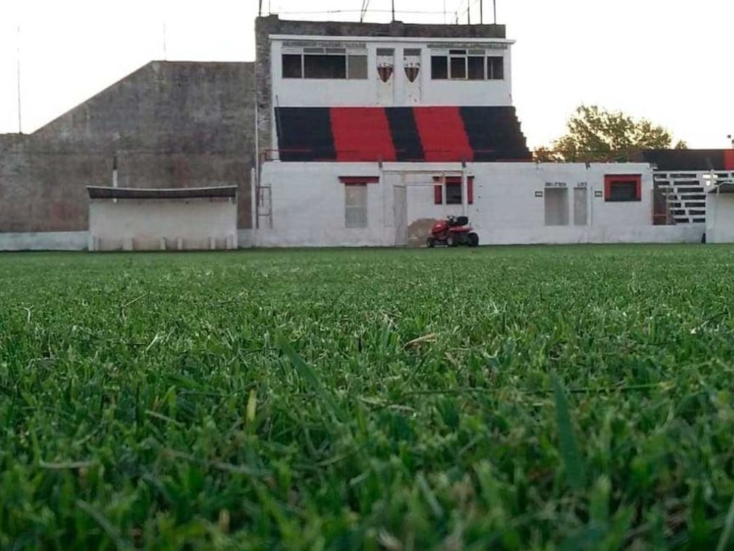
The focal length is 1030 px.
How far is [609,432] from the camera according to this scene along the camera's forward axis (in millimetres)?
1141

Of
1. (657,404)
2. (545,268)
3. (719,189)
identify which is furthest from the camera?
(719,189)

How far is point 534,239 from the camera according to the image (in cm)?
2770

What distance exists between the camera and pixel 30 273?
10.0 meters

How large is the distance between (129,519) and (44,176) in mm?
33710

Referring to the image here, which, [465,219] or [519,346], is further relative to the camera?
[465,219]

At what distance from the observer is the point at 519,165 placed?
28.5 meters

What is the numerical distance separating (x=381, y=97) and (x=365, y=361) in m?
31.2

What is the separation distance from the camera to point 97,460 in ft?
3.89

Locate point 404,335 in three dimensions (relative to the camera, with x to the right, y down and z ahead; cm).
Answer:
(10, 16, 270)

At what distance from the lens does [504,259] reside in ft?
39.9

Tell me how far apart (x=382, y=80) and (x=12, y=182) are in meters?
11.9

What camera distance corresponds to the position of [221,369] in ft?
6.64

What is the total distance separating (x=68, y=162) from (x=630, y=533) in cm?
3405

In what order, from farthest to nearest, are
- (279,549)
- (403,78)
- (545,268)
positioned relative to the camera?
(403,78)
(545,268)
(279,549)

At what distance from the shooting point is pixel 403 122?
1267 inches

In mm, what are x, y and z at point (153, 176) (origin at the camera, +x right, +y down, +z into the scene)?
(-6946, -3239, 34134)

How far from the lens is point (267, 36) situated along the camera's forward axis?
3385 cm

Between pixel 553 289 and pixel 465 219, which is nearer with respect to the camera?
pixel 553 289

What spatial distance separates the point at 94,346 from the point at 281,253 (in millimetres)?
16696

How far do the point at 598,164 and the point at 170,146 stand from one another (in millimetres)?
14098

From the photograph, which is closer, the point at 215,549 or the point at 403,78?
the point at 215,549

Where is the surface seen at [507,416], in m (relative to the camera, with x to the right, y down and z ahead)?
(0.18, 0.18, 1.33)
